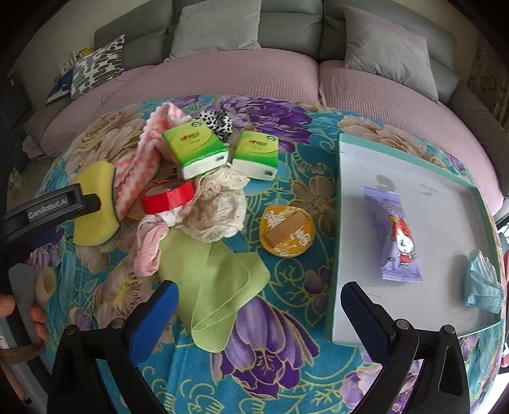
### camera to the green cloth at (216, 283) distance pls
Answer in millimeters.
159 mm

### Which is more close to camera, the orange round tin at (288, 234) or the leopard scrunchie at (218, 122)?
the orange round tin

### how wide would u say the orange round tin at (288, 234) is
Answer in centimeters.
5.0 cm

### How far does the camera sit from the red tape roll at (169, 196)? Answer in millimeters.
146 mm

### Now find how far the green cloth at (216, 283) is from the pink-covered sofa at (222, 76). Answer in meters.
0.474 m

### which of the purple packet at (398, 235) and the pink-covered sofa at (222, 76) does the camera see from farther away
the pink-covered sofa

